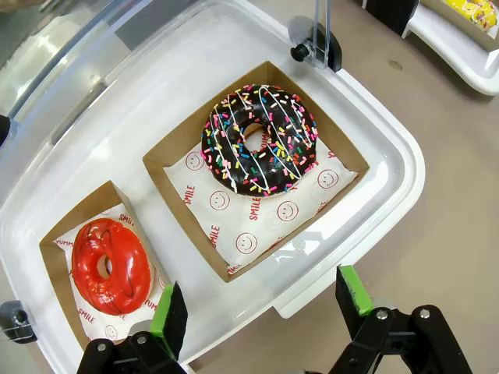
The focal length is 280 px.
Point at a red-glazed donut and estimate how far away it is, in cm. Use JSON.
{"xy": [117, 295], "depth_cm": 21.3}
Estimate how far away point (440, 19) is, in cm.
23.2
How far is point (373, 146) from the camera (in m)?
0.223
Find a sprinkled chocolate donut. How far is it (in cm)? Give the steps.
Position in the image: (267, 171)
Edge pixels: (215, 177), (302, 105)
Apparent span = √((302 − 215)² + (177 − 105)²) = 113 px
True span ≈ 9.0 cm
Depth = focal length × true span ÷ apparent span = 280 × 9.0 ÷ 113 = 22.3 cm
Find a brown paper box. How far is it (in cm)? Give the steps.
Position in the image: (179, 142)
Edge pixels: (179, 222), (324, 113)
Apparent span = √((324 − 179)² + (222 − 113)²) = 181 px
True span ≈ 14.9 cm
Depth = focal length × true span ÷ apparent span = 280 × 14.9 ÷ 181 = 23.0 cm
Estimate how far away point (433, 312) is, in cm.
8.4
